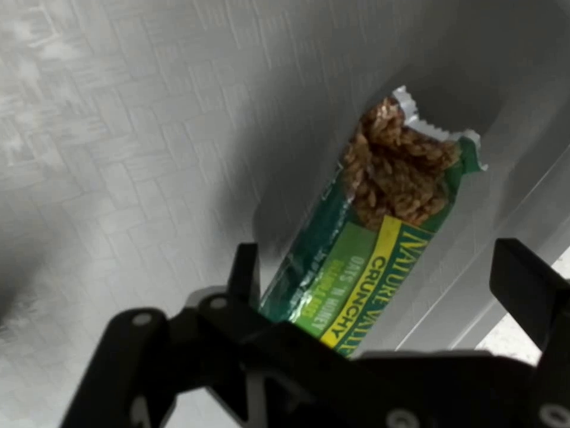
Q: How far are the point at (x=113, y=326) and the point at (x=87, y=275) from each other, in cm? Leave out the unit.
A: 6.9
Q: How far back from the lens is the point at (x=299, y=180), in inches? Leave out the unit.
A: 6.2
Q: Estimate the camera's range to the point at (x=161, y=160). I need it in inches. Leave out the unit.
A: 5.8
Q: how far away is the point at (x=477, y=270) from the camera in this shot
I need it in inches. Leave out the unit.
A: 7.4
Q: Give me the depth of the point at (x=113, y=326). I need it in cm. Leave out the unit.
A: 10.4
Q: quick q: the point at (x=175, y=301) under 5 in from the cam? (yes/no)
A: no
